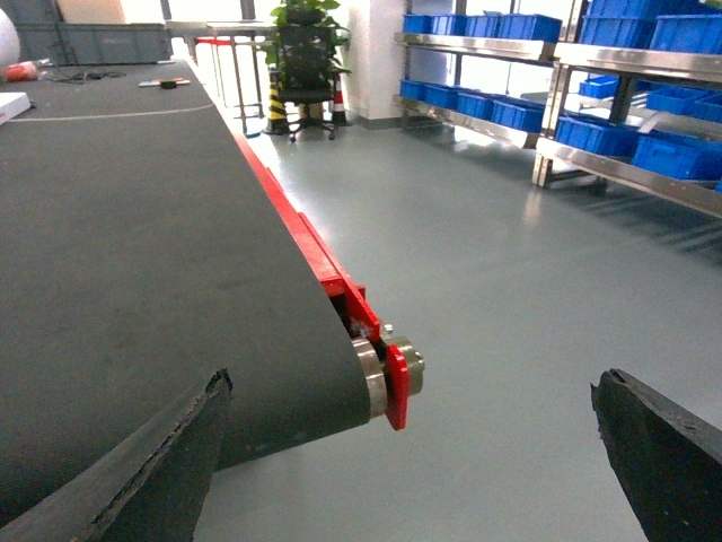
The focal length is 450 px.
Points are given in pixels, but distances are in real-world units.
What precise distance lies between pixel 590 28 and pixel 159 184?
258.7cm

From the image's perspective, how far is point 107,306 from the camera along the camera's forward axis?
1.664 feet

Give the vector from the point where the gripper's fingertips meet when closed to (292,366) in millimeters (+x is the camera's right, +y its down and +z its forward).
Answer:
(-80, 58, 328)

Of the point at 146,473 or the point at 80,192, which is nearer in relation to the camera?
the point at 146,473

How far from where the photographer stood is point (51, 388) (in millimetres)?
398

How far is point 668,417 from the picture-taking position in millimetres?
81

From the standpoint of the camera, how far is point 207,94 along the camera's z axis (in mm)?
1713

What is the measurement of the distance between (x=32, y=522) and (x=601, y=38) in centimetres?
302.4

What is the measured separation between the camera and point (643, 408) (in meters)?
0.085

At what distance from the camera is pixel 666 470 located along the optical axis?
0.079m

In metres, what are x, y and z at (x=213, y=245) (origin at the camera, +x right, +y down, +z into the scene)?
(-0.220, -0.050, 0.646)

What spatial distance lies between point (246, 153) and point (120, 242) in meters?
0.457

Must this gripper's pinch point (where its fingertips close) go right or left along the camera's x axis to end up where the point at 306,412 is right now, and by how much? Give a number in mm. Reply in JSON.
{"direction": "left", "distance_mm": 65}

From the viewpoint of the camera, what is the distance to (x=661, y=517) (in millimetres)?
81

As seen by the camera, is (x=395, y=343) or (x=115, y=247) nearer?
(x=395, y=343)

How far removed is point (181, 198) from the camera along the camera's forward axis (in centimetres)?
81.2

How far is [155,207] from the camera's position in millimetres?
774

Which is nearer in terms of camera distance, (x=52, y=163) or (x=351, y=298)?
(x=351, y=298)

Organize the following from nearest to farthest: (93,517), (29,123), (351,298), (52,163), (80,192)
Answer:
1. (93,517)
2. (351,298)
3. (80,192)
4. (52,163)
5. (29,123)

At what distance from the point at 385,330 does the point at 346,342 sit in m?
0.048

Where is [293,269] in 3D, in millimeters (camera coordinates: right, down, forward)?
(-95, -14, 583)

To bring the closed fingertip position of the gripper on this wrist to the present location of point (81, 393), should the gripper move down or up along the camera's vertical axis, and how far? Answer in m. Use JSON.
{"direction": "down", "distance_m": 0.076}

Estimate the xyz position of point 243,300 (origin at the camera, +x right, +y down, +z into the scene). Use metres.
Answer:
(-0.143, 0.023, 0.518)

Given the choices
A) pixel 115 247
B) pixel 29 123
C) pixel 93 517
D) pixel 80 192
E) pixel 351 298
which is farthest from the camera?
pixel 29 123

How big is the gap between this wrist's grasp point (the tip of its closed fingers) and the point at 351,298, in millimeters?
442

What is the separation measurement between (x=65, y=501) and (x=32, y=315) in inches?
20.97

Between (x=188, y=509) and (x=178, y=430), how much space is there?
0.017 metres
